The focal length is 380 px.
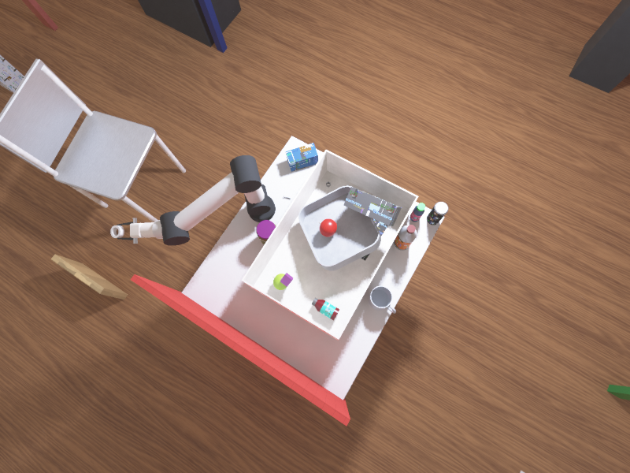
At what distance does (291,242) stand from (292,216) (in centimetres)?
11.3

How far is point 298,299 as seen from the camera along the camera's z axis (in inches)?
58.57

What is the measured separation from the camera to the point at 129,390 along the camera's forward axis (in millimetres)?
2091

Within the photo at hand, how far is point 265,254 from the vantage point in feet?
4.73

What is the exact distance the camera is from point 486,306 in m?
2.14

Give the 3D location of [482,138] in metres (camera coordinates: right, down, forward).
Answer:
(1.081, -0.634, 2.440)

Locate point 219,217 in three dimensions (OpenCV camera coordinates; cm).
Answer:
(-59.9, -12.1, 236.2)

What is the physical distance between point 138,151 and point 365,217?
1.30 metres

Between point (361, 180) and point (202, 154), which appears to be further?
point (202, 154)

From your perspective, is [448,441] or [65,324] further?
[65,324]

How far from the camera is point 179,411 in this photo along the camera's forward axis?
204.9 centimetres

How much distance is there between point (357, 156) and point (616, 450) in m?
2.10

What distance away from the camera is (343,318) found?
4.790 feet

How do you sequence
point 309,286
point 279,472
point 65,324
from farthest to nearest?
point 65,324, point 279,472, point 309,286

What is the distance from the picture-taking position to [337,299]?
1482 mm

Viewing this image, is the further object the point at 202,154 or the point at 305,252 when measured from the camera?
the point at 202,154

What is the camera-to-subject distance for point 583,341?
6.766 ft

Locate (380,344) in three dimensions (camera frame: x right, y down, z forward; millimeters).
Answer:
(366, 599, 2104)

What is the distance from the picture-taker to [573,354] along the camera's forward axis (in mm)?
2046

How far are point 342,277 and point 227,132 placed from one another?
1.51m

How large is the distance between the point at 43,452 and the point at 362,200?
2169 millimetres

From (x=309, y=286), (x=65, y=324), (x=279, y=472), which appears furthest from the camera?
(x=65, y=324)

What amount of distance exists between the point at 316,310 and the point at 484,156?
5.344 ft
